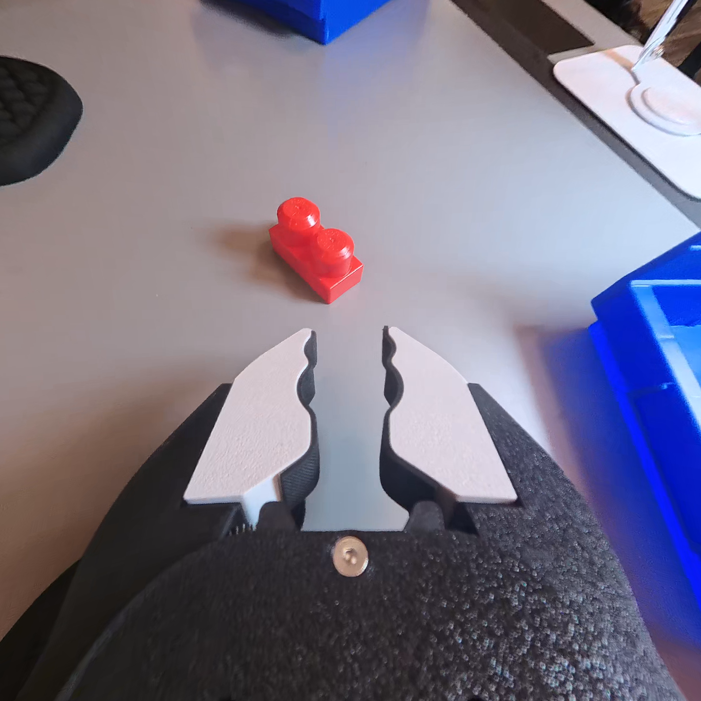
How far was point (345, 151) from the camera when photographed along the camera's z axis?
0.863 ft

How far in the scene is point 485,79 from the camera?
322 mm

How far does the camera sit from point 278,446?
7.3cm

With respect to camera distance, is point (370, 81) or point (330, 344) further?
point (370, 81)

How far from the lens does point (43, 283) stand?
0.192m

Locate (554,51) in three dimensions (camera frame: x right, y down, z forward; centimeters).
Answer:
(24.8, -36.4, 35.7)

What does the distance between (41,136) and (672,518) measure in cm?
47.7

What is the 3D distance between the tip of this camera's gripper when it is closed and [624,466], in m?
0.193

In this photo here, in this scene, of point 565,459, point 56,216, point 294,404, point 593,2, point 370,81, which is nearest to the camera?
point 294,404

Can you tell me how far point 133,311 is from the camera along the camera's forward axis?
19.1 cm

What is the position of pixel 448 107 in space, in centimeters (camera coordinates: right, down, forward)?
(10.0, -24.7, 29.9)

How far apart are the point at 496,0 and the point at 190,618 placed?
649 mm

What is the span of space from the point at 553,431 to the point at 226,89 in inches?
15.65

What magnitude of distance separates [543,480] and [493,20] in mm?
556

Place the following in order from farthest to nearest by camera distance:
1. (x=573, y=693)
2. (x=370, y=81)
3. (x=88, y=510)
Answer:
(x=370, y=81) > (x=88, y=510) > (x=573, y=693)

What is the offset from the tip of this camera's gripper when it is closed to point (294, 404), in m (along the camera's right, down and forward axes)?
(-0.016, 0.024, -0.059)

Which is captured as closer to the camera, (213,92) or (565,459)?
(565,459)

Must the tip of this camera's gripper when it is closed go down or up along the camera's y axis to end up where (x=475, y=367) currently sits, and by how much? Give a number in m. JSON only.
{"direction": "down", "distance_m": 0.020}

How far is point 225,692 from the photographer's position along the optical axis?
3.7 centimetres

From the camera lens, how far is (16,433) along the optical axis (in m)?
0.160

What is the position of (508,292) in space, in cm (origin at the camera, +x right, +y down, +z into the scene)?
(12.0, -4.4, 22.3)

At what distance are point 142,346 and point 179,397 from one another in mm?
43

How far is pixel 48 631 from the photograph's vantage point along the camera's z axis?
11.8 cm

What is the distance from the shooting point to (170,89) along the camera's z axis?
271mm

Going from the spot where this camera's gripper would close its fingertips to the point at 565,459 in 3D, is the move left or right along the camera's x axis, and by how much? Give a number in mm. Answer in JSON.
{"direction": "right", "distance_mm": 133}

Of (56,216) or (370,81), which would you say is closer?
(56,216)

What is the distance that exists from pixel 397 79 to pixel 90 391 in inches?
15.40
